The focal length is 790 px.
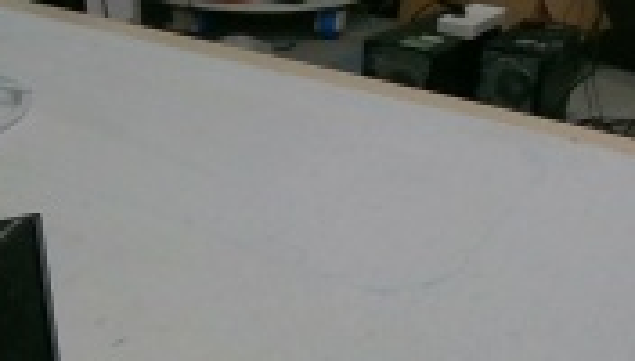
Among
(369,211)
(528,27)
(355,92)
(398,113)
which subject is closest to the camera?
(369,211)

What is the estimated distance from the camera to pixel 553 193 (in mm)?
376

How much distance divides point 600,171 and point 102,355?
0.268m

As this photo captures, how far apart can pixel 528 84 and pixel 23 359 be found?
180.1 centimetres

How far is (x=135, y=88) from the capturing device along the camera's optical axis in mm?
496

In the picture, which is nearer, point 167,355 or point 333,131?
point 167,355

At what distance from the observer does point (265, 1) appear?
118.63 inches

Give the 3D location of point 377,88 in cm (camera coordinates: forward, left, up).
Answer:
(51.0, -3.8, 5.9)

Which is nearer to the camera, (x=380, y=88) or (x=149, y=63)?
(x=380, y=88)

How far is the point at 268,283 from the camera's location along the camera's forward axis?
29.5 cm

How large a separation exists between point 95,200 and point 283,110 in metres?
0.149

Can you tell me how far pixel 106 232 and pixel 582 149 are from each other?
255 millimetres

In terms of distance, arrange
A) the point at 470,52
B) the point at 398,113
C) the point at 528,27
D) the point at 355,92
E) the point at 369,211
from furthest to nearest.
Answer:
the point at 528,27 > the point at 470,52 > the point at 355,92 > the point at 398,113 > the point at 369,211

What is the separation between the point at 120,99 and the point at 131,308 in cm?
22.7

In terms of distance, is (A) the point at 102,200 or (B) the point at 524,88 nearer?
(A) the point at 102,200

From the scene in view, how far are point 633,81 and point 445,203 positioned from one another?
100.46 inches

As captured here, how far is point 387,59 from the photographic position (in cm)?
170.5

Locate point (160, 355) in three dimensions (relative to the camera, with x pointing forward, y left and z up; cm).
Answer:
(25.3, 5.1, -5.7)

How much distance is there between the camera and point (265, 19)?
3062 mm

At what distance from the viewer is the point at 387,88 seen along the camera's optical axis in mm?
511

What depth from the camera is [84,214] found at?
340 mm

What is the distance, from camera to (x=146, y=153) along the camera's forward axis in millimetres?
402

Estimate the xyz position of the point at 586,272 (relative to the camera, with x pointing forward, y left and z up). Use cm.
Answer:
(31.0, -10.6, -3.7)
